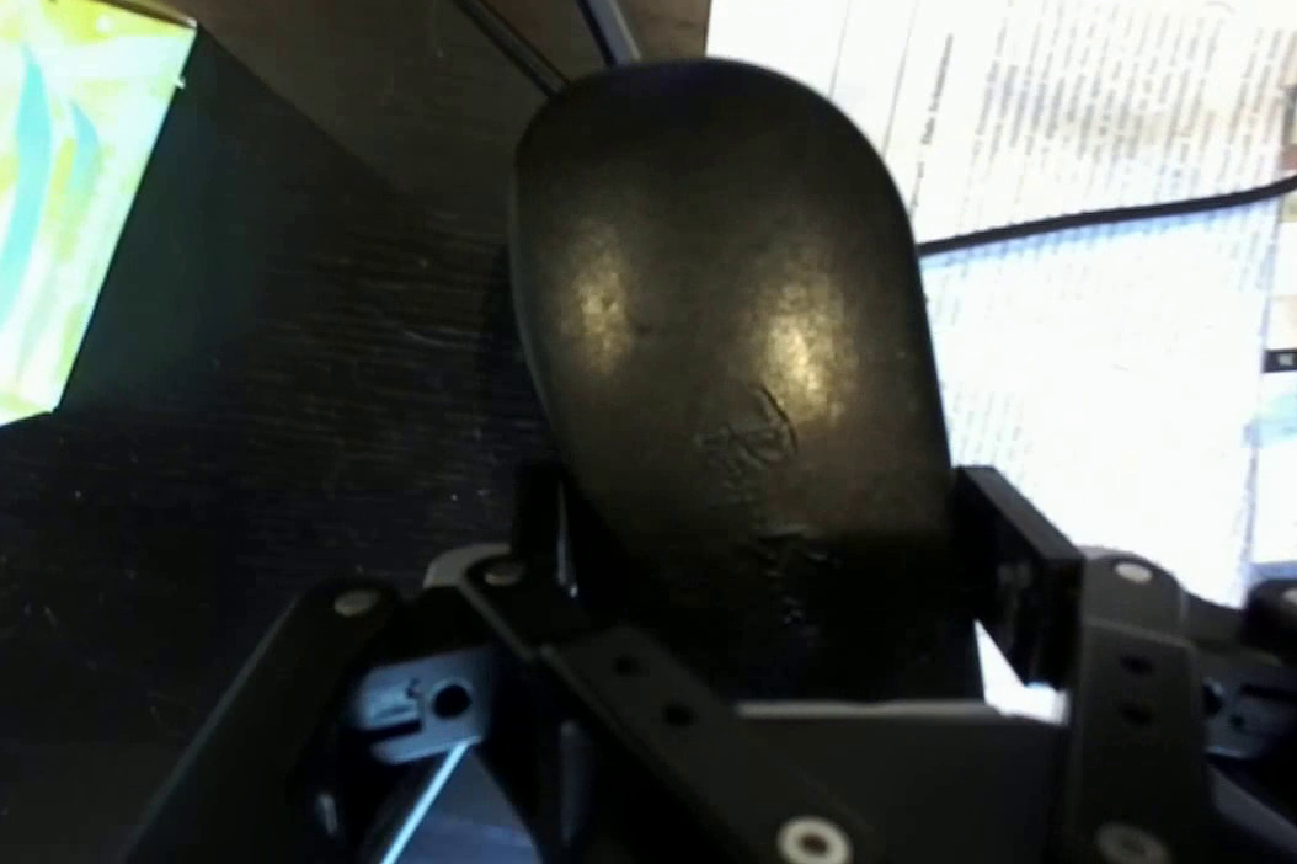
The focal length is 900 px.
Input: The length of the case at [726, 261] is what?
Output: 108 millimeters end to end.
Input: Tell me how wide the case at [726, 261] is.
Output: My estimate is 66 millimeters.
